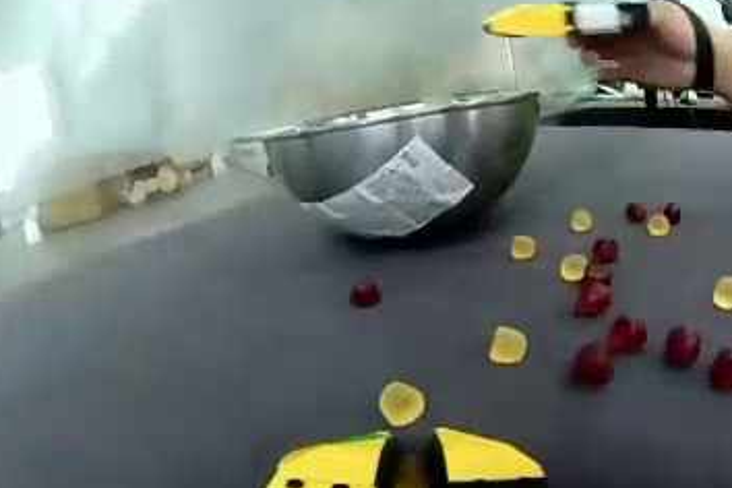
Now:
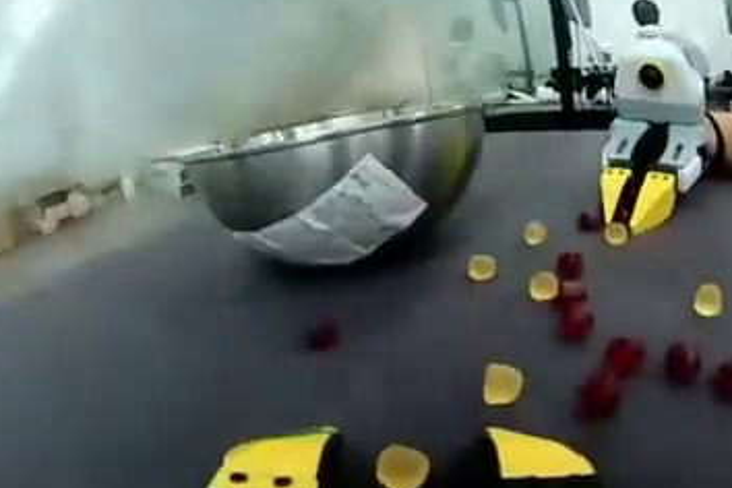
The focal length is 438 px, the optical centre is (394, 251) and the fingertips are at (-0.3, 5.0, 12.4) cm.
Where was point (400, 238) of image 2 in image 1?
[449, 215]
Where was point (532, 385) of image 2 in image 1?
[536, 351]
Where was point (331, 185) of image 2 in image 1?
[384, 162]
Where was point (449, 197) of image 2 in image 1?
[502, 181]
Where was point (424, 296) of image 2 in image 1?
[466, 270]
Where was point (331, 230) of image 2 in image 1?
[385, 204]
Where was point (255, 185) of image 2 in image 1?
[321, 161]
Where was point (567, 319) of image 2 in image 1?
[585, 298]
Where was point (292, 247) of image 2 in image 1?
[352, 217]
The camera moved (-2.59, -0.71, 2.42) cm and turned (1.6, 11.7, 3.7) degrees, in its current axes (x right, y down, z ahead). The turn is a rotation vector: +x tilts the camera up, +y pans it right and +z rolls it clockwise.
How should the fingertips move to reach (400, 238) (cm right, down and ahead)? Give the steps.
Match in image 1: (449, 215)
Lens distortion: small
Without the rotation = (449, 215) rotated by (-1.6, -11.7, -3.7) degrees = (357, 227)
Shift in x = 357 - 400 = -43 px
Pixels from centre = 357 - 394 = -37 px
Depth = (focal length · move right - pixels from centre · move ahead) / shift = (438 · (-2.59) - (-37) · 2.42) / (-43) = (-1134.42 - (-89.54)) / (-43) = -1044.88 / (-43) = 24.3 cm
Right of the camera = (x - centre x) · depth / focal length = (400 - 394) · 24.3 / 438 = 0.3 cm
Down from the camera = (y - centre y) · depth / focal length = (238 - 251) · 24.3 / 438 = -0.7 cm
From the fingertips = (right, down, depth) - fingertips = (0.3, -0.7, 24.3) - (-0.3, 5.0, 12.4) = (0.6, -5.7, 11.9) cm
Would closing now pinch that exact spot? no
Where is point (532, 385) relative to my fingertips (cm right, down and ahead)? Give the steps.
Match in image 1: (536, 351)
Lens distortion: small
Without the rotation = (536, 351) rotated by (-1.6, -11.7, -3.7) degrees = (449, 353)
Shift in x = 449 - 532 = -83 px
Pixels from centre = 449 - 394 = 55 px
Depth = (focal length · move right - pixels from centre · move ahead) / shift = (438 · (-2.59) - 55 · 2.42) / (-83) = (-1134.42 - 133.1) / (-83) = -1267.52 / (-83) = 15.3 cm
Right of the camera ≈ 5.1 cm
Down from the camera ≈ 5.0 cm
From the fingertips = (right, down, depth) - fingertips = (5.1, 5.0, 15.3) - (-0.3, 5.0, 12.4) = (5.4, 0.0, 2.9) cm
Would closing now pinch that exact spot? no
